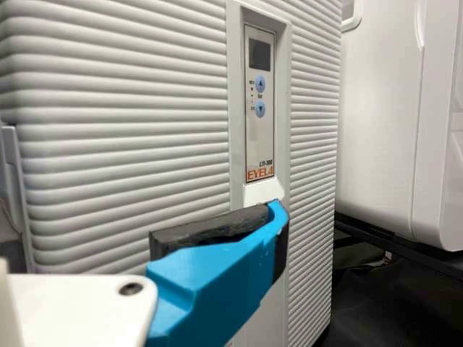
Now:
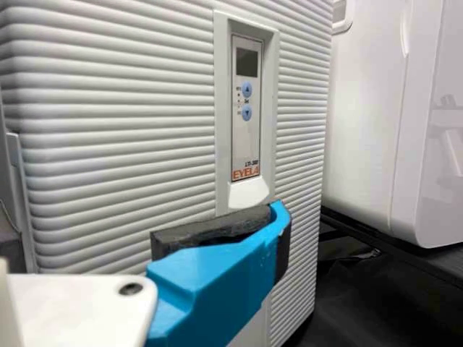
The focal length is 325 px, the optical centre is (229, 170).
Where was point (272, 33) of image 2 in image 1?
[285, 25]
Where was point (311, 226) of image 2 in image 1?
[326, 232]
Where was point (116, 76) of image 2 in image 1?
[123, 62]
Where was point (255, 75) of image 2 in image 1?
[268, 69]
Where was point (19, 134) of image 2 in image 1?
[15, 126]
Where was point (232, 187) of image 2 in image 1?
[247, 188]
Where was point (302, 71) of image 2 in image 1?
[314, 67]
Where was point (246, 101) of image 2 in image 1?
[259, 96]
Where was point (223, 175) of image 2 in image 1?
[238, 175]
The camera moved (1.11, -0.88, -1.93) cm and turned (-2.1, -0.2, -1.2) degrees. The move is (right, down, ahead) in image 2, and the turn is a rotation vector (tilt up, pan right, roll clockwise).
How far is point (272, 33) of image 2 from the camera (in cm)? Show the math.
Match in image 1: (285, 25)
Lens distortion: small
Without the rotation = (285, 25) rotated by (2.1, 0.2, 1.2) degrees = (290, 12)
Disparity in y = 12 - 33 = -21 px
Pixels from centre = 12 - 170 = -158 px
Depth = (focal length * move down - pixels from centre * move ahead) / disparity = (325 * (-0.88) - (-158) * (-1.93)) / (-21) = (-286 - 304.94) / (-21) = -590.94 / (-21) = 28.1 cm
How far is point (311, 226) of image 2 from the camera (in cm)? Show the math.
Match in image 1: (326, 232)
Lens distortion: small
Without the rotation = (326, 232) rotated by (2.1, 0.2, 1.2) degrees = (325, 222)
Disparity in x = 325 - 311 = 14 px
Pixels from centre = 325 - 229 = 96 px
Depth = (focal length * move right - pixels from centre * move ahead) / disparity = (325 * 1.11 - 96 * (-1.93)) / 14 = (360.75 - (-185.28)) / 14 = 546.03 / 14 = 39.0 cm
